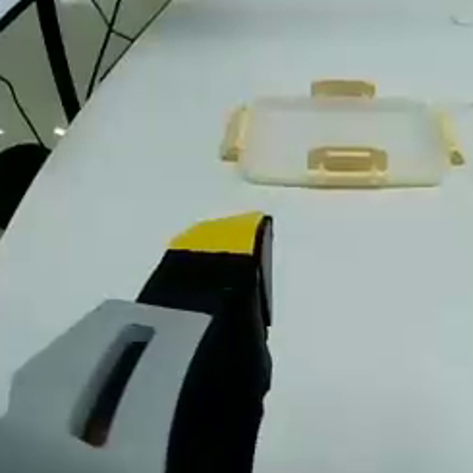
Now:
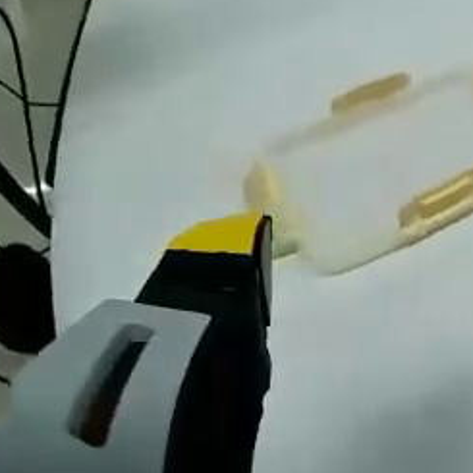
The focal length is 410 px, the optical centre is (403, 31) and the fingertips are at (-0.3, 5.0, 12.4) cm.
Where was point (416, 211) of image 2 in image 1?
[321, 160]
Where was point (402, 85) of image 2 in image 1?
[368, 93]
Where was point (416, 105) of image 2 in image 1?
[375, 113]
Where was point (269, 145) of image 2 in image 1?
[258, 102]
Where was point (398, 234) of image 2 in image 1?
[306, 173]
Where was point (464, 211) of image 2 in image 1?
[361, 182]
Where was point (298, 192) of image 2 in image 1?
[260, 133]
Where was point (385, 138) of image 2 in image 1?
[339, 124]
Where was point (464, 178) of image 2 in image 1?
[364, 151]
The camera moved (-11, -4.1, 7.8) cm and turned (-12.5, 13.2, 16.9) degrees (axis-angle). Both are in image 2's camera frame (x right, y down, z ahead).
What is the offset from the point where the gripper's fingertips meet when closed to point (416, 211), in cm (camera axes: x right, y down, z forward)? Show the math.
Same point in image 1: (321, 160)
Lens distortion: large, but it has little effect on this depth
Without the rotation = (321, 160) rotated by (12.5, -13.2, -16.9) degrees = (254, 105)
Disparity in x = 254 - 416 = -162 px
Pixels from centre = 254 - 403 = -149 px
Depth = (focal length · move right - pixels from centre · move ahead) / disparity = (410 · (-11) - (-149) · 7.8) / (-162) = (-4510 - (-1162.2)) / (-162) = -3347.8 / (-162) = 20.7 cm
Right of the camera ≈ 0.7 cm
Down from the camera ≈ 9.7 cm
Offset = (right, down, depth) - fingertips = (0.7, 9.7, 20.7) - (-0.3, 5.0, 12.4) = (1.0, 4.7, 8.3) cm
Would the fingertips close on that exact spot? no
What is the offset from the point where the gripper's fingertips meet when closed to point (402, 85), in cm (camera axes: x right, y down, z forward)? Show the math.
Same point in image 1: (368, 93)
Lens distortion: small
Without the rotation = (368, 93) rotated by (12.5, -13.2, -16.9) degrees = (278, 27)
Disparity in x = 278 - 402 = -124 px
Pixels from centre = 278 - 403 = -125 px
Depth = (focal length · move right - pixels from centre · move ahead) / disparity = (410 · (-11) - (-125) · 7.8) / (-124) = (-4510 - (-975)) / (-124) = -3535 / (-124) = 28.5 cm
Right of the camera = (x - centre x) · depth / focal length = (402 - 403) · 28.5 / 410 = -0.1 cm
Down from the camera = (y - centre y) · depth / focal length = (85 - 31) · 28.5 / 410 = 3.8 cm
Offset = (right, down, depth) - fingertips = (-0.1, 3.8, 28.5) - (-0.3, 5.0, 12.4) = (0.2, -1.2, 16.1) cm
Would the fingertips close on that exact spot? no
